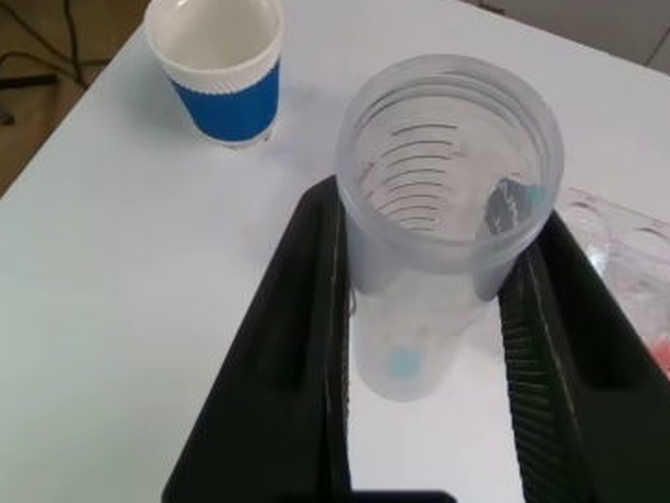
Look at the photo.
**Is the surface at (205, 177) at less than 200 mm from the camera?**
No

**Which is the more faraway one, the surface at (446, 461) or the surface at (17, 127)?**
Between the surface at (446, 461) and the surface at (17, 127), the greater distance from the camera belongs to the surface at (17, 127).

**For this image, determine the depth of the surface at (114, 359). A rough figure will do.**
The surface at (114, 359) has a depth from the camera of 356 mm.

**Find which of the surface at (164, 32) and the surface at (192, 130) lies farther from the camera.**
Looking at the surface at (164, 32) and the surface at (192, 130), the one further back is the surface at (192, 130).

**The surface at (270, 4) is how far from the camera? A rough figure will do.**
From the look of it, the surface at (270, 4) is 343 mm from the camera.

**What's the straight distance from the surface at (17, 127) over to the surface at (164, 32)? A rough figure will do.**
distance from the surface at (17, 127) to the surface at (164, 32) is roughly 1152 mm

